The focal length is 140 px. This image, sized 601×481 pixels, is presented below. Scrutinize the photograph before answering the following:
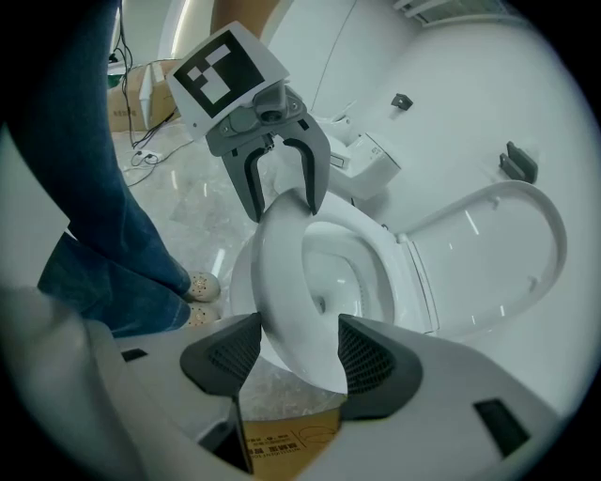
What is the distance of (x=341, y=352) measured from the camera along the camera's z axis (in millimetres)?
95

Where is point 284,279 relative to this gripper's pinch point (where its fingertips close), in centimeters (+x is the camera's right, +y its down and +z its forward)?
(-0.7, -2.0, 1.5)

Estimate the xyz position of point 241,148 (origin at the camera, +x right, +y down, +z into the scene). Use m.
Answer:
(-0.058, -0.093, 0.121)

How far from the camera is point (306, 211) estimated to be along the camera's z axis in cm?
17.1

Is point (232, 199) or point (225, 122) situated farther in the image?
point (232, 199)

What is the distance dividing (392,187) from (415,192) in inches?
7.72

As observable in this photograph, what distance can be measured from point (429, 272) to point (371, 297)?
0.212 m

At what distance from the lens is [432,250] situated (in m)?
0.371

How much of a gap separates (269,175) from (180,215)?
71.9cm

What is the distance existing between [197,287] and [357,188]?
0.965 metres

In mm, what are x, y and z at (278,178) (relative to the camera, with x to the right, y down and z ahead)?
(-153, -451, 941)

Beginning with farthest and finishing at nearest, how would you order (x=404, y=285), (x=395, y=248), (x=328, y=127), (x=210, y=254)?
1. (x=328, y=127)
2. (x=210, y=254)
3. (x=395, y=248)
4. (x=404, y=285)

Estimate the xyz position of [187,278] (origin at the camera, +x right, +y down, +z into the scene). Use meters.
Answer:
(-0.404, 0.131, 0.421)

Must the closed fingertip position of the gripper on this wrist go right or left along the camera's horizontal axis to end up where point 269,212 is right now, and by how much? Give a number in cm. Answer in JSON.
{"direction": "left", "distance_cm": 2.4}

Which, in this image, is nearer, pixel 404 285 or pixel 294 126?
pixel 294 126

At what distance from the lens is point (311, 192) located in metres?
0.158

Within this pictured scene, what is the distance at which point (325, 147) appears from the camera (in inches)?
5.17

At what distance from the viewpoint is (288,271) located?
0.415ft

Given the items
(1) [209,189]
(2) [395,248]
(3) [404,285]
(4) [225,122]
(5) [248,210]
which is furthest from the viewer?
(1) [209,189]

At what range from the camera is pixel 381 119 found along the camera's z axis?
108.6cm

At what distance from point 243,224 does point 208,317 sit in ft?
1.623

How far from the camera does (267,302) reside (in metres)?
0.111

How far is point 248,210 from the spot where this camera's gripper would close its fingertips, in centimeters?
12.4

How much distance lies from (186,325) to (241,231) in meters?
0.502

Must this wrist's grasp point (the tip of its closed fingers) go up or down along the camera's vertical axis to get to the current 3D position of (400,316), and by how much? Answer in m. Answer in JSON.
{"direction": "down", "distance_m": 0.138}

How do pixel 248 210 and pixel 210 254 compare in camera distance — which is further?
pixel 210 254

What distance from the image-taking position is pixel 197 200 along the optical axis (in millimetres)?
684
